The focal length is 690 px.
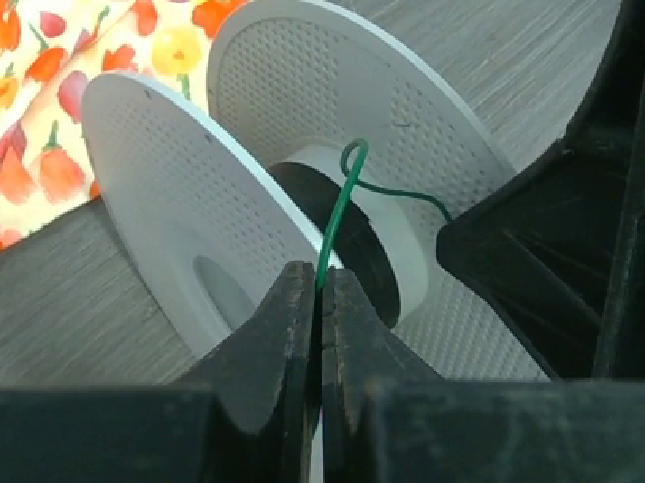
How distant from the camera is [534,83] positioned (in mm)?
477

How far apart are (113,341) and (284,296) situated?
0.787 feet

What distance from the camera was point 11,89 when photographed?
0.334 m

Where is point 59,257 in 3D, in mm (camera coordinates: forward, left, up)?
(345, 132, -8)

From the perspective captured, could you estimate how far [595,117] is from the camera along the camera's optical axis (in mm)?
143

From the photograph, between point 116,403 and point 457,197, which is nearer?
point 116,403

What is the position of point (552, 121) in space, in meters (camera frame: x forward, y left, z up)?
(0.471, -0.160, 0.084)

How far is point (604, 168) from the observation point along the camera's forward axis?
0.487 feet

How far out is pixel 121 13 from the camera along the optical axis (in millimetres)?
377

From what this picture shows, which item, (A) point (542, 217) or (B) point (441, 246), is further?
(B) point (441, 246)

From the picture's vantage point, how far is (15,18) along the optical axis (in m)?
0.352

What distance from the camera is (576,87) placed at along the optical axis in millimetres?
488

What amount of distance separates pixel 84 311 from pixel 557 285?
247mm

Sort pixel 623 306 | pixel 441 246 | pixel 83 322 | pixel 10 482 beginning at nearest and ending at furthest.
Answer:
pixel 10 482
pixel 623 306
pixel 441 246
pixel 83 322

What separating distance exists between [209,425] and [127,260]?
0.331 metres

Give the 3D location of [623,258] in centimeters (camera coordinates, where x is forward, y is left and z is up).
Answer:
(13.7, -6.0, -0.3)

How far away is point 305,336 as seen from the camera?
0.105 metres

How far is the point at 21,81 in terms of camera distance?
0.334 metres

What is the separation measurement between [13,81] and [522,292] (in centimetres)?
27.6

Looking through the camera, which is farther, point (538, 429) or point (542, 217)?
point (542, 217)

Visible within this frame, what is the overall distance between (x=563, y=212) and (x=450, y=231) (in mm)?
41

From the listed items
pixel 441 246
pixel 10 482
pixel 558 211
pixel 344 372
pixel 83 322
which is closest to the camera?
pixel 10 482

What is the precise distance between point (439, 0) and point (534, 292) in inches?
13.93
